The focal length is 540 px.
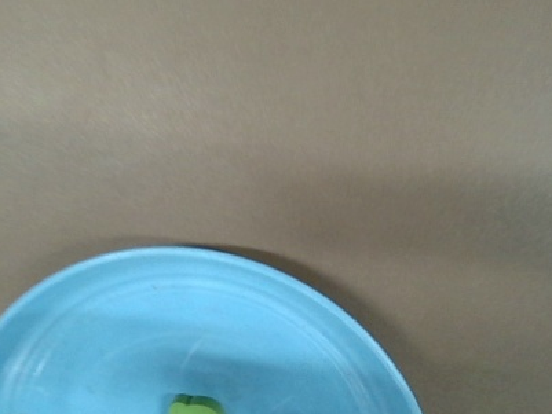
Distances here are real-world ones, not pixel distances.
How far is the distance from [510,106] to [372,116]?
0.050m

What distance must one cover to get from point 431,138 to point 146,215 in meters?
0.118

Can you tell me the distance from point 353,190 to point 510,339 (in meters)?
0.086

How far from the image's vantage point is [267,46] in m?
0.213

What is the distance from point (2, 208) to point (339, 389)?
0.164m

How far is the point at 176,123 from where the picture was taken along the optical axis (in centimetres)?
21.8

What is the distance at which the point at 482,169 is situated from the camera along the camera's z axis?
0.213 m

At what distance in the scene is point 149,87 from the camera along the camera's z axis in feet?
0.712

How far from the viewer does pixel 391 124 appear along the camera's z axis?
0.213 m

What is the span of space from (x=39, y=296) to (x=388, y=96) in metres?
0.157

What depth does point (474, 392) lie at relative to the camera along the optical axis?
0.220 m

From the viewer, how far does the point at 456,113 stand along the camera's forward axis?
0.212 m

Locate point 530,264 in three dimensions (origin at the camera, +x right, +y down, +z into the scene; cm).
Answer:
(9.8, 2.3, 21.5)

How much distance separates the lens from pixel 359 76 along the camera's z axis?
213mm

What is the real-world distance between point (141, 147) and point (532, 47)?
0.502ft

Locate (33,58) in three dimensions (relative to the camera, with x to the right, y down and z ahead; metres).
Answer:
(-0.101, -0.062, 0.218)

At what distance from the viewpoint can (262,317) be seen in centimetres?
21.4

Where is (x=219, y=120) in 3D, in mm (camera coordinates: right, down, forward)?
(-23, -35, 217)
